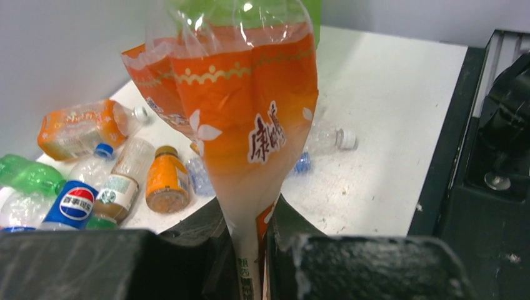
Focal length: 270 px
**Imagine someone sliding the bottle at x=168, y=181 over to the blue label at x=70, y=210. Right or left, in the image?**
Left.

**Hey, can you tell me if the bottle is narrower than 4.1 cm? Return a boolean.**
False

